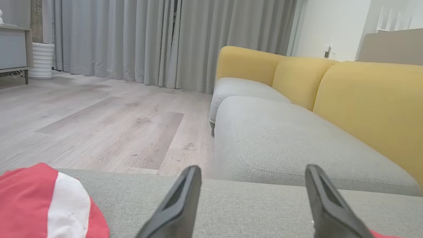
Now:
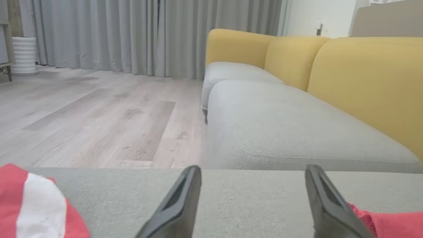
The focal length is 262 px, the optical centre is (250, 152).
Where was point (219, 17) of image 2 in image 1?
[231, 35]
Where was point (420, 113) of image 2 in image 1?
[420, 138]
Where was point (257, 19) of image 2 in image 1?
[268, 39]
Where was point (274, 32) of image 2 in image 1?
[284, 53]
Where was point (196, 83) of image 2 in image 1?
[205, 97]
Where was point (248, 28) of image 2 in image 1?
[258, 47]
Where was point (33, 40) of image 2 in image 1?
[51, 46]
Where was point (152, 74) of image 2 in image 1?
[163, 86]
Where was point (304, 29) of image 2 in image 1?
[312, 51]
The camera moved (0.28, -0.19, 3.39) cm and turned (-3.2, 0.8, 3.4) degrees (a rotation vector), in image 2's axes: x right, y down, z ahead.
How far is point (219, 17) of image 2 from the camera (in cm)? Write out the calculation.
Match in image 1: (231, 35)
Lens distortion: small
With the camera's turn undone = (231, 35) rotated by (3.2, -0.8, -3.4) degrees = (219, 18)
Shift in y = 18 - 17 = 1 px, too small to triangulate
Estimated depth ≈ 333.7 cm
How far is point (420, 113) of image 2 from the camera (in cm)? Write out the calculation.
Match in image 1: (420, 138)
Lens distortion: small
With the camera's turn undone = (420, 138) rotated by (3.2, -0.8, -3.4) degrees = (414, 114)
Shift in x = 414 - 420 = -6 px, too small to triangulate
Estimated depth ≈ 79.9 cm
